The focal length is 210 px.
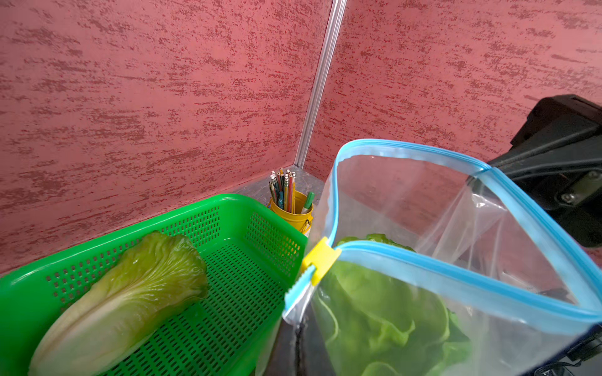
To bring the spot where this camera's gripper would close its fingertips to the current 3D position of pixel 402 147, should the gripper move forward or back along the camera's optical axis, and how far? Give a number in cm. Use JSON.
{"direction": "forward", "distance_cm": 7.3}

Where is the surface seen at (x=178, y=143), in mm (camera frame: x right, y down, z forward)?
(-270, -91, 476)

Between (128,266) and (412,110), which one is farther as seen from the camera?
(412,110)

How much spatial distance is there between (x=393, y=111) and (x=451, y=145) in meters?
0.207

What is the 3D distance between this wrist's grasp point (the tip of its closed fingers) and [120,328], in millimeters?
273

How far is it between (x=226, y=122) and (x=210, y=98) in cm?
7.6

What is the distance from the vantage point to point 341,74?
2.586 ft

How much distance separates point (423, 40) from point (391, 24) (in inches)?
4.35

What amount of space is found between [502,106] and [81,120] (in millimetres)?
939

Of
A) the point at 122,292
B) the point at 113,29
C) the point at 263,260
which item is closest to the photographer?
the point at 122,292

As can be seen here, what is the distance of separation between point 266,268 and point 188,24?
464 millimetres

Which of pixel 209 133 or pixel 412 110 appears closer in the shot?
pixel 209 133

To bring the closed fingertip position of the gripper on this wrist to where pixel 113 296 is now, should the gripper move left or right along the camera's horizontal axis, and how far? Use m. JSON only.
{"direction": "left", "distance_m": 0.218}

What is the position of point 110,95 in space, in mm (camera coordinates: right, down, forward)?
(-307, -139, 344)

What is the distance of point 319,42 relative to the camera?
2.440 ft

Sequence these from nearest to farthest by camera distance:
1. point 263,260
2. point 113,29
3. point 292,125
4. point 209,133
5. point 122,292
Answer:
point 122,292 < point 113,29 < point 263,260 < point 209,133 < point 292,125

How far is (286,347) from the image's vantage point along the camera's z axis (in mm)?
67

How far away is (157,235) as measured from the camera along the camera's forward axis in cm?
31.6

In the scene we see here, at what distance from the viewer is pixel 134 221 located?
475 mm

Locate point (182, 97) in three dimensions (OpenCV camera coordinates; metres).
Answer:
(-0.240, -0.172, 0.437)

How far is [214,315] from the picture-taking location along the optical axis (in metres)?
0.342

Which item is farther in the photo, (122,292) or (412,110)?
(412,110)

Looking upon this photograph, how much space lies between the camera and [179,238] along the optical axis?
31.6 centimetres

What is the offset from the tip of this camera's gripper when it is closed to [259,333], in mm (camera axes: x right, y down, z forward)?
(-63, 170, 242)

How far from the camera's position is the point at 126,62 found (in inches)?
13.46

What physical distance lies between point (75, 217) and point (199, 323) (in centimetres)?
29.5

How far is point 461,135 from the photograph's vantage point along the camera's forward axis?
2.108 ft
